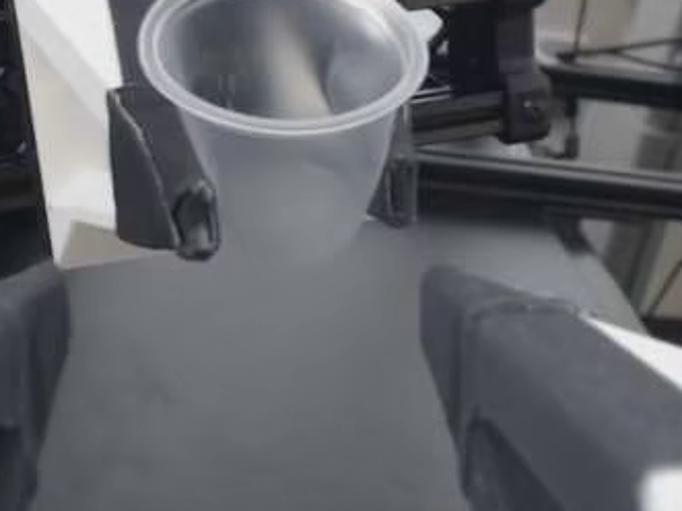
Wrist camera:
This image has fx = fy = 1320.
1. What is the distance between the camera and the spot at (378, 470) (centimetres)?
45.2 centimetres.
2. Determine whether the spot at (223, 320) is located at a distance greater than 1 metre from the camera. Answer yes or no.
No.
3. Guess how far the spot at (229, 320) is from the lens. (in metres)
0.518 metres.
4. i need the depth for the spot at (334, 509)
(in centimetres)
43.0 centimetres.
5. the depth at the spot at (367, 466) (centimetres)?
45.4 centimetres.
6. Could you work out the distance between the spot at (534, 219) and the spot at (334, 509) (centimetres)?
25.7 centimetres.
